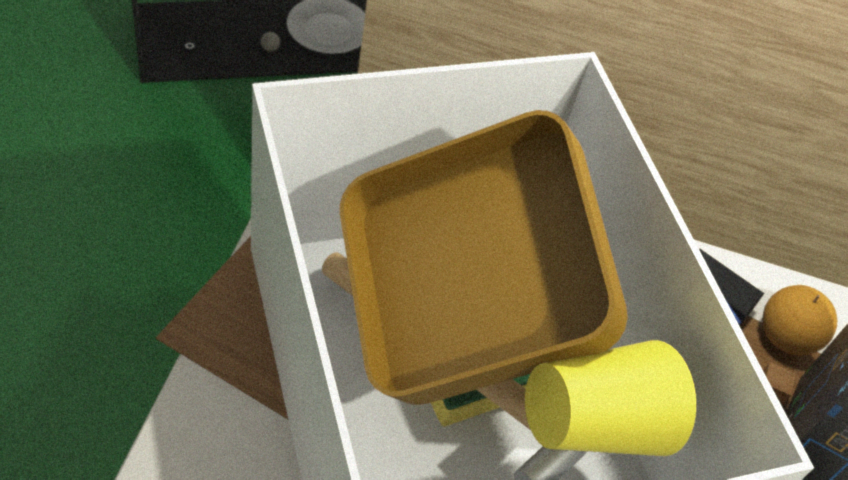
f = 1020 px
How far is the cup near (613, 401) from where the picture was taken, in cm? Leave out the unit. 72.3
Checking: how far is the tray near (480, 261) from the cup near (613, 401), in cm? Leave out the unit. 16.1
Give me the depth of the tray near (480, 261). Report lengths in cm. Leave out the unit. 81.5
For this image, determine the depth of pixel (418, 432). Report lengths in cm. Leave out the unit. 88.9
